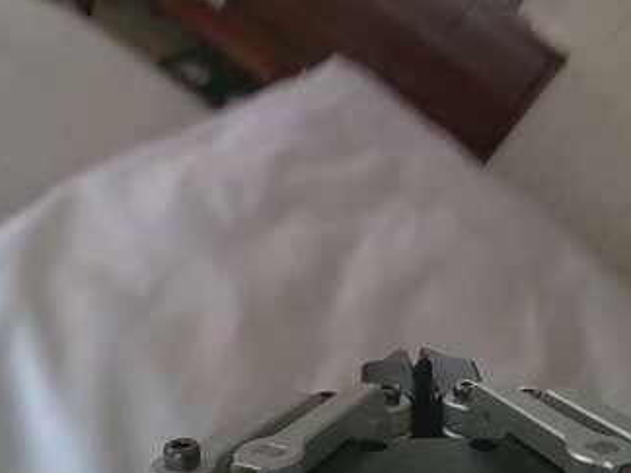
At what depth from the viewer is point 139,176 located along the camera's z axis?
672 millimetres

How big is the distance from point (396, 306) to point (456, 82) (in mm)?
2245

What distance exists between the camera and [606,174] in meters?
3.255

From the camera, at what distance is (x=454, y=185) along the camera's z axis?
114.1 centimetres

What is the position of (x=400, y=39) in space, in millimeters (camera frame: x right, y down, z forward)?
(311, -722, 2777)

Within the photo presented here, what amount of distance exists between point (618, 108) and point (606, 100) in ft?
0.200

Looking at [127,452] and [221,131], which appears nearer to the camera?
[127,452]

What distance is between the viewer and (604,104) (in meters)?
3.164

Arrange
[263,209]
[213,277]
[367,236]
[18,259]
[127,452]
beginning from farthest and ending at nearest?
[367,236], [263,209], [213,277], [18,259], [127,452]

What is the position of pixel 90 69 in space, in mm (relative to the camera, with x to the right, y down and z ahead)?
(-343, -258, 1193)

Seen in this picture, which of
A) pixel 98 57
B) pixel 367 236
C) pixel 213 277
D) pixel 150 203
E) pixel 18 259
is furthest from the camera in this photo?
pixel 98 57

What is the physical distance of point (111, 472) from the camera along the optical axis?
13.69 inches

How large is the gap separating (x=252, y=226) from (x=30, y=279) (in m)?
0.242

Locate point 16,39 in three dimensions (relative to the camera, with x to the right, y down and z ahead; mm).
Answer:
(-428, -284, 1122)

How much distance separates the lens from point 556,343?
836mm

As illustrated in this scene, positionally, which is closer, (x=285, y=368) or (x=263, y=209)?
(x=285, y=368)

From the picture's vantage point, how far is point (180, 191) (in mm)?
662

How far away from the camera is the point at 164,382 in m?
0.415

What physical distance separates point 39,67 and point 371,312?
0.680 m

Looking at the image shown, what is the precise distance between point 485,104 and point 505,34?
0.263m

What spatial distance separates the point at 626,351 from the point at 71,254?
29.81 inches

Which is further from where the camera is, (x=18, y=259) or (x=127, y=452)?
(x=18, y=259)

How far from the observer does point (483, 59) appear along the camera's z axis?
108.16 inches
